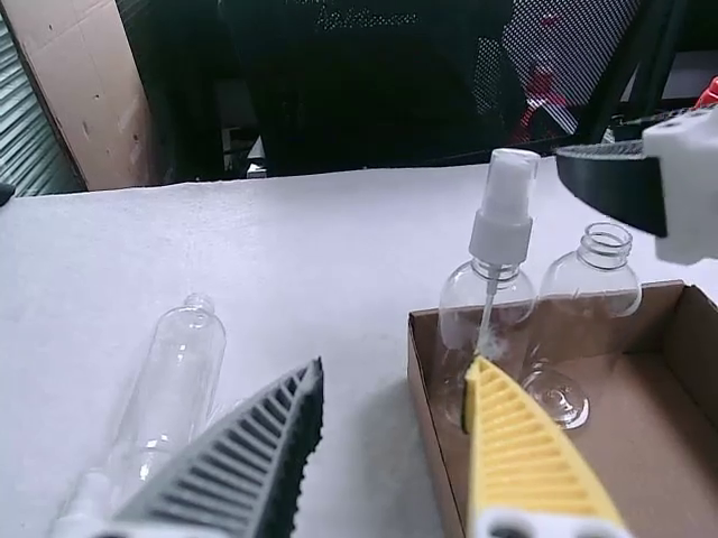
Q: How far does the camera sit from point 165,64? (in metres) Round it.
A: It's 1.45 metres away.
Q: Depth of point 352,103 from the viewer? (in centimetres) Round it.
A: That's 59 centimetres.
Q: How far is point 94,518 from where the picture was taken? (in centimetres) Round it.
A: 23 centimetres, roughly.
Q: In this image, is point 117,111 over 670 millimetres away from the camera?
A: yes
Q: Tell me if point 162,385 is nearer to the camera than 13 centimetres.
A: no
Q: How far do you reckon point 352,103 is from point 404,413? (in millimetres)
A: It's about 418 millimetres.
